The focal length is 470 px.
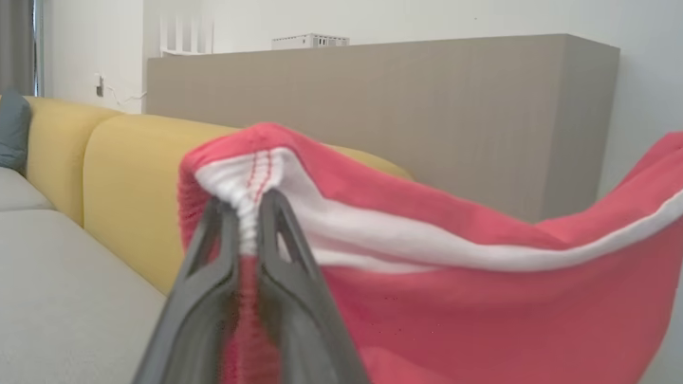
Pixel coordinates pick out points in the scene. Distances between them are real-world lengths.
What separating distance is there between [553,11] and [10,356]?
3.821 ft

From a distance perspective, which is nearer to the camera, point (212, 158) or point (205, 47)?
point (212, 158)

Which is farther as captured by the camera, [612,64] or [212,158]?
[612,64]

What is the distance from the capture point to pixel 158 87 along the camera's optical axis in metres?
1.70

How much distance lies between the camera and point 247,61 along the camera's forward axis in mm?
1284

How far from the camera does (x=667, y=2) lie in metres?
0.89

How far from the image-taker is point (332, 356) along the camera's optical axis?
0.07 metres

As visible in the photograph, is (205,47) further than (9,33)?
No

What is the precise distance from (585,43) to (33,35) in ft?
11.66

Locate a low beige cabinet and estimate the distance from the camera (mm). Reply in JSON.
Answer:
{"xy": [445, 96], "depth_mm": 889}

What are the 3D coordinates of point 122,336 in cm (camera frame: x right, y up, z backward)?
(-36.0, -24.2, -72.8)

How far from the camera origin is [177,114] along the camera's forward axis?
5.250ft

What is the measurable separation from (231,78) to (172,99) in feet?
1.31

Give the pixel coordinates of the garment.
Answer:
[491, 316]

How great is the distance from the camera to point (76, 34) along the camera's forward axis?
2320 mm

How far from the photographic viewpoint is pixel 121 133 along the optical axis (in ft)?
4.14

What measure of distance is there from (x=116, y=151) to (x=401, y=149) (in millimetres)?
802

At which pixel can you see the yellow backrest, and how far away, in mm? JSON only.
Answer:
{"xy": [123, 181], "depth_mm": 1177}

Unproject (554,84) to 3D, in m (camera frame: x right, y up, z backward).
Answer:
(0.318, 0.165, -0.768)

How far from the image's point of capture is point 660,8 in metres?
0.89
